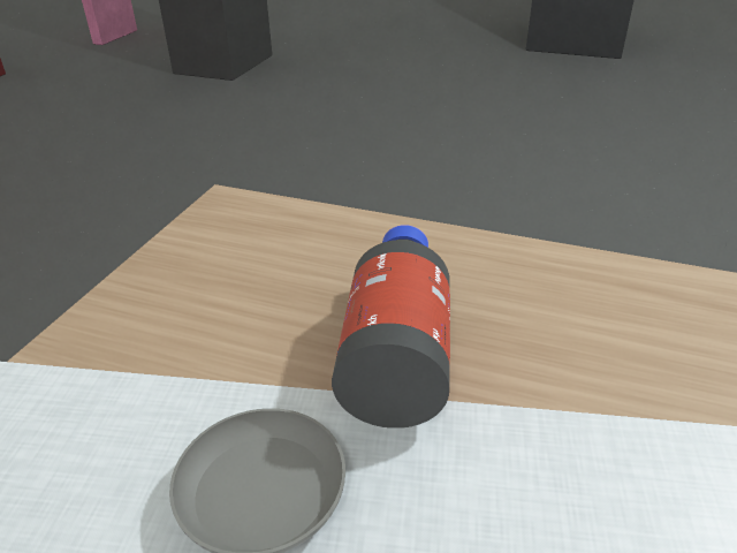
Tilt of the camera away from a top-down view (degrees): 54
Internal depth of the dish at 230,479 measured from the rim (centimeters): 1
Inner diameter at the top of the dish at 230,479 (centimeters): 8
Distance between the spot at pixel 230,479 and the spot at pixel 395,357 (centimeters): 10
